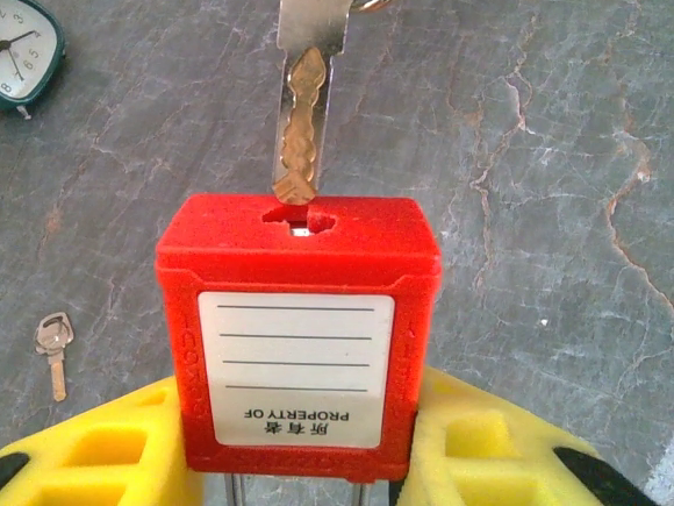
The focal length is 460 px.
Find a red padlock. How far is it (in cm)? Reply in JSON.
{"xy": [298, 307], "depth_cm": 6.5}
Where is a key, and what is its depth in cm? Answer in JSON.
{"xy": [55, 334], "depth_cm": 27.5}
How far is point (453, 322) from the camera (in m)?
0.23
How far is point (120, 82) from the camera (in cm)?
35.9
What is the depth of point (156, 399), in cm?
7.9
